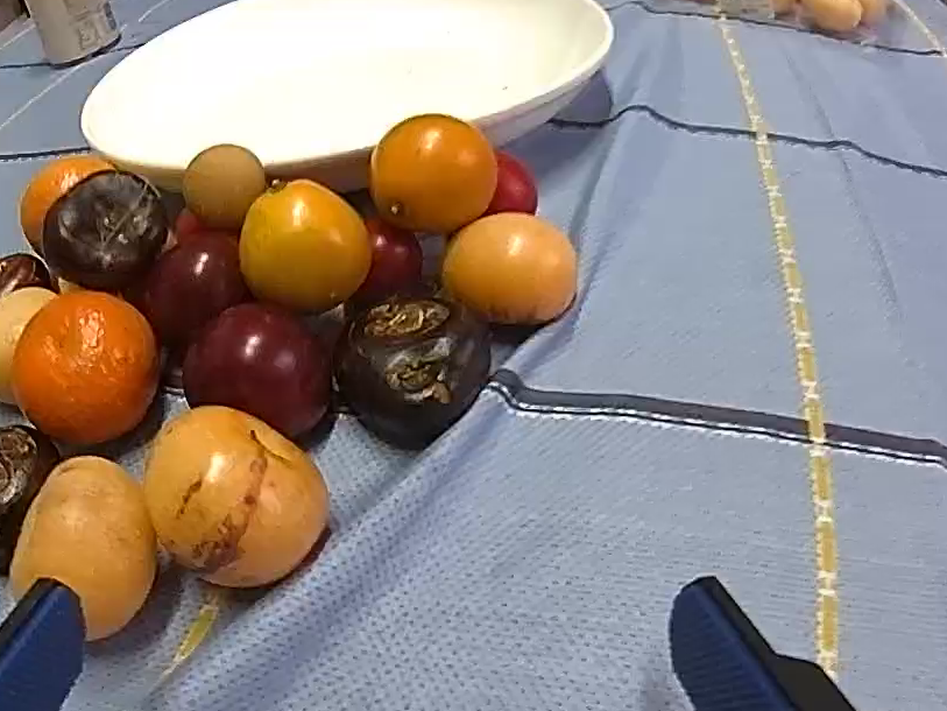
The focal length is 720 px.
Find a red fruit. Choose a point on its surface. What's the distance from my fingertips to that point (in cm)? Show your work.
Where the fingertips would meet: pixel (380, 583), depth ≈ 12.9 cm
Red fruit: pixel (259, 363), depth ≈ 18.2 cm
Forward = object depth - fingertip depth = 18.2 - 12.9 = 5.3 cm
Right of the fingertips ≈ -3.1 cm
Down from the fingertips ≈ -4.2 cm
Distance = √(forward² + right² + down²) = √(5.3² + (-3.1)² + (-4.2)²) = 7.4 cm
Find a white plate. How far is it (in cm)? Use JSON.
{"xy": [298, 74], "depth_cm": 36.6}
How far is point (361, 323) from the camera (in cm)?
19.9
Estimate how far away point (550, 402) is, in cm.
19.5
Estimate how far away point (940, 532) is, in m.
0.141
